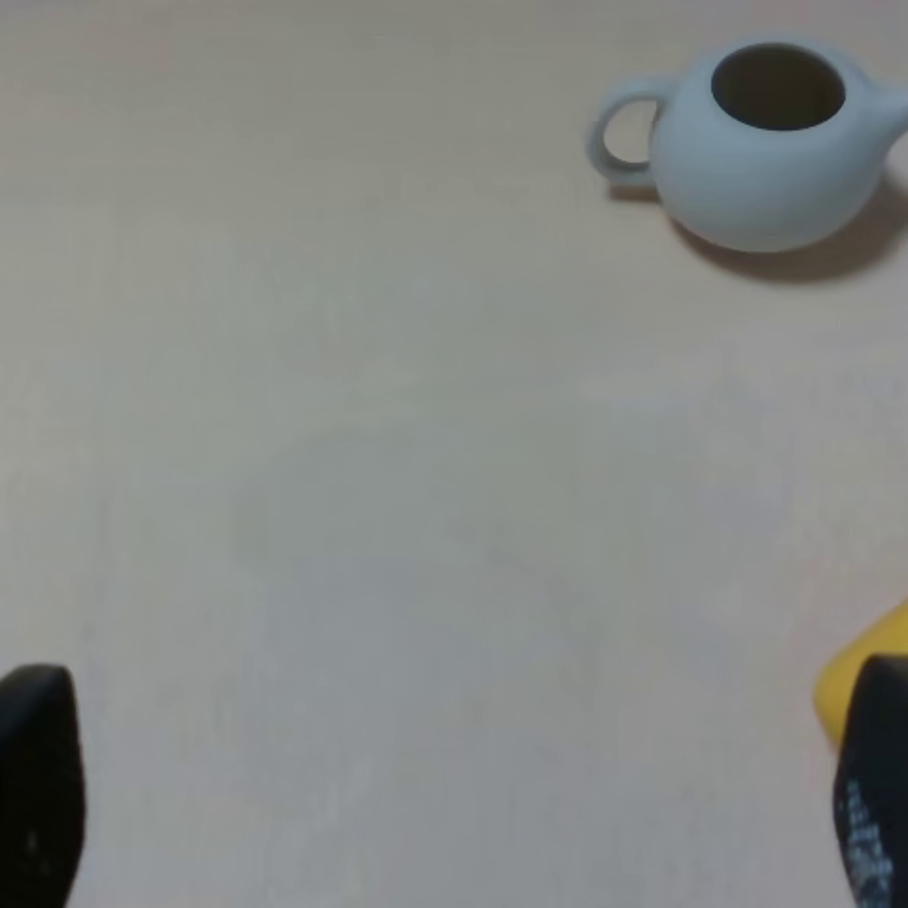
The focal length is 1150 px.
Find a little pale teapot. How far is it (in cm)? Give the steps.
Location: (774, 133)
Endpoints: (644, 80), (871, 193)
Span in the image = sqrt((871 - 644)^2 + (193 - 80)^2) = 254 px
True span ≈ 9.4 cm
Distance from the camera = focal length * true span / span in the image = 1150 * 9.4 / 254 = 42.6 cm
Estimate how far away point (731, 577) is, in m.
0.388
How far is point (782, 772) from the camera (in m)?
0.353
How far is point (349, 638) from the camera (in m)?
0.386
